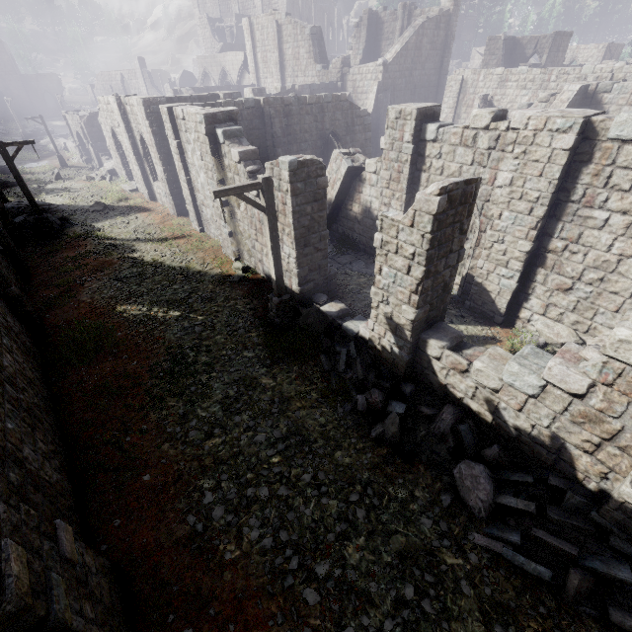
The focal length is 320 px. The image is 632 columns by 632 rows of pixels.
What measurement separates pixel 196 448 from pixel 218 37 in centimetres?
7084

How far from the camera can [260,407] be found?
7988 mm

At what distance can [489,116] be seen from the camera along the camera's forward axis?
8836mm

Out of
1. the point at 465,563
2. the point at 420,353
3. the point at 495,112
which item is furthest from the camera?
the point at 495,112

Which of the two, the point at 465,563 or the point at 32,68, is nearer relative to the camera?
the point at 465,563

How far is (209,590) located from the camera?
200 inches

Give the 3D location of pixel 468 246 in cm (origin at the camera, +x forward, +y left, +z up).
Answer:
(1118, -540, 246)

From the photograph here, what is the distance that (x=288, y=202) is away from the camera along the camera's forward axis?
908 cm

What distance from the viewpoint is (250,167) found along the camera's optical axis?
11.1 meters

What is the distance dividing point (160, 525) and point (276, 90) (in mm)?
31370

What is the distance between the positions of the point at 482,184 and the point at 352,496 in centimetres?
947

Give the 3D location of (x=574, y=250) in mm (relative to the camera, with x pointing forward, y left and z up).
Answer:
(8492, -6940, 1765)

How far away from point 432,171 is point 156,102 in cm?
1549

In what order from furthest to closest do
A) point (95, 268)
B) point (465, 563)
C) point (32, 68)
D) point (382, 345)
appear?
point (32, 68)
point (95, 268)
point (382, 345)
point (465, 563)

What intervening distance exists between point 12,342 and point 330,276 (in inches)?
353

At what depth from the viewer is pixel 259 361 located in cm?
938

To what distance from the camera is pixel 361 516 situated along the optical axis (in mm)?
5914

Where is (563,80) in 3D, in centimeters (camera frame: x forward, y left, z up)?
(2058, -1611, 1534)

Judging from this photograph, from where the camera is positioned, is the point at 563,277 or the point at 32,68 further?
the point at 32,68

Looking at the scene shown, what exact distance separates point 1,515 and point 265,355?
21.7 feet

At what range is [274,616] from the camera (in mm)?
4820

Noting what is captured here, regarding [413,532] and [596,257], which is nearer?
[413,532]

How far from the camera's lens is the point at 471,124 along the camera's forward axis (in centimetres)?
930
